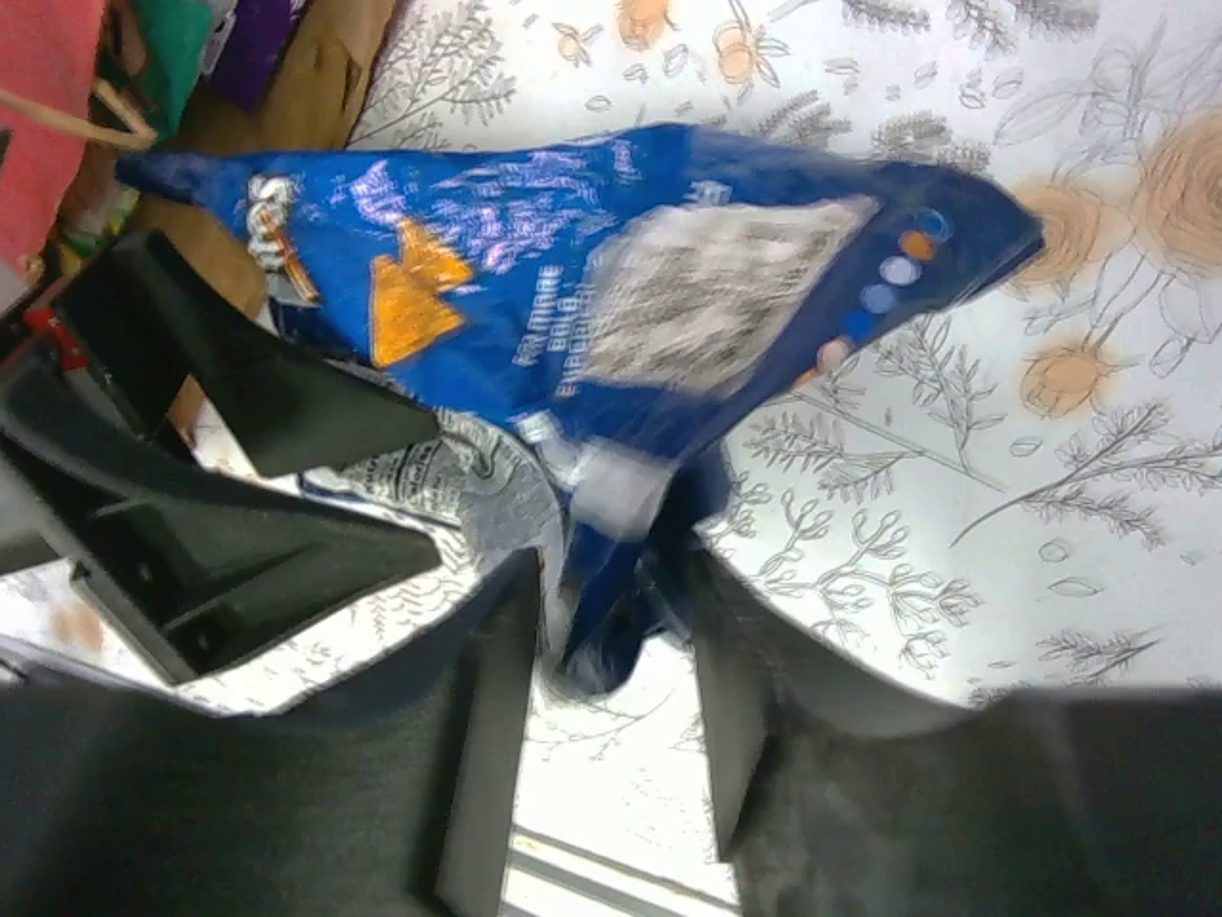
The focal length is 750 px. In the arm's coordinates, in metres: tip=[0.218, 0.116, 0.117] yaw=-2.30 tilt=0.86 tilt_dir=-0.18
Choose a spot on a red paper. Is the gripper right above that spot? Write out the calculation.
Red paper: pixel (48, 37)
Going straight down, the gripper lands at: (798, 475)
Error right in the image ≈ -0.203 m
Error up in the image ≈ 0.137 m
Image right, in the arm's axes = (cos(yaw), sin(yaw)) = (cos(-2.30), sin(-2.30)) = (-0.666, -0.746)
Image up, in the arm's axes = (-sin(yaw), cos(yaw)) = (0.746, -0.666)
Move = error right · image right + error up · image up = -0.203 · (-0.666, -0.746) + 0.137 · (0.746, -0.666) = (0.237, 0.060) m
Goal = tip + move = (0.218, 0.116) + (0.237, 0.060) = (0.455, 0.176) m
Length of the move = √(0.237² + 0.060²) = 0.244 m
Lined up (within 0.02 m)? 0.244 ≥ 0.02, so no
